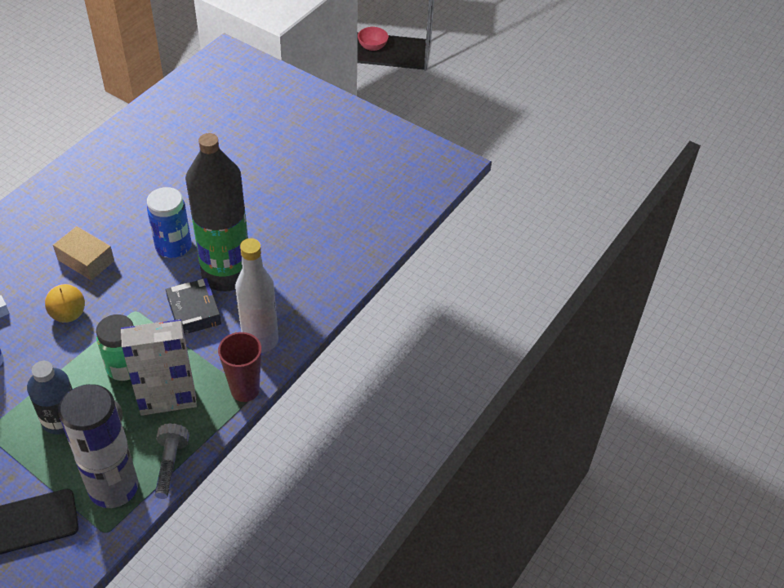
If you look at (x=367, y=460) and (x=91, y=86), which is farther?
(x=91, y=86)

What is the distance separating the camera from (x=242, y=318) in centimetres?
168.5

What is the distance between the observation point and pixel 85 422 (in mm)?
1387

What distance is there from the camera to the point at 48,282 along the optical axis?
182.3 cm

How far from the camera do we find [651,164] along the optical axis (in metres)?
3.28

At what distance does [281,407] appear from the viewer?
8.752 feet

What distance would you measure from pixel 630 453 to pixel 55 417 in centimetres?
151.5

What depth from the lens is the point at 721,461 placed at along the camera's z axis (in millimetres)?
2605

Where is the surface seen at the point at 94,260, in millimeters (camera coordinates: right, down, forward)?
(-511, -58, 1808)

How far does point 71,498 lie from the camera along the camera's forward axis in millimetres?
1551

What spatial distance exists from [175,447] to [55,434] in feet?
0.65

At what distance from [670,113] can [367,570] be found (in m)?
2.55

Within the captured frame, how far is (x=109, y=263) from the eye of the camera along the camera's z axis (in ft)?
6.06

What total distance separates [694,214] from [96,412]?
221.4 centimetres

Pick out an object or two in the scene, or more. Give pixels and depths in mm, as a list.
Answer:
- cup (243, 375): 1610 mm

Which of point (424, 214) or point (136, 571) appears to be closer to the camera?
point (424, 214)

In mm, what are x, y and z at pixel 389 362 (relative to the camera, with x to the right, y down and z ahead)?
(-8, 179, 2767)
